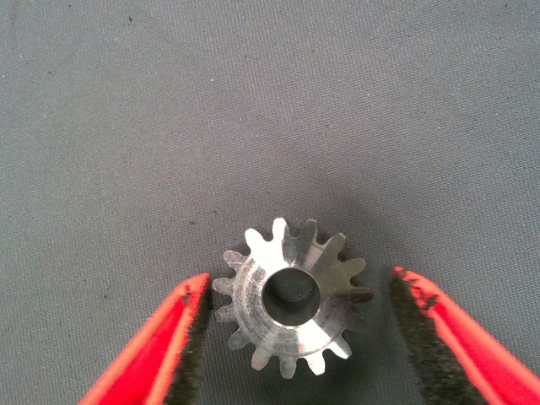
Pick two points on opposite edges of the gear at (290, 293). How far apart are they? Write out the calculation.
True span ~ 4.0 cm
Endpoints: (263, 366), (316, 225)
Apparent span = sqrt((316 - 263)**2 + (366 - 225)**2) = 151 px
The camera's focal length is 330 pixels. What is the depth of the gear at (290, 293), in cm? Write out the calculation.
Depth = focal length * true span / apparent span = 330 * 4.0 / 151 = 8.7 cm
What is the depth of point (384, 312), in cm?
10.4
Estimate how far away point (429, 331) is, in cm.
7.2
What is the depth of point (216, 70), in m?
0.111
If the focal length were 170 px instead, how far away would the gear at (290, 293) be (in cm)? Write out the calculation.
Depth = focal length * true span / apparent span = 170 * 4.0 / 151 = 4.5 cm
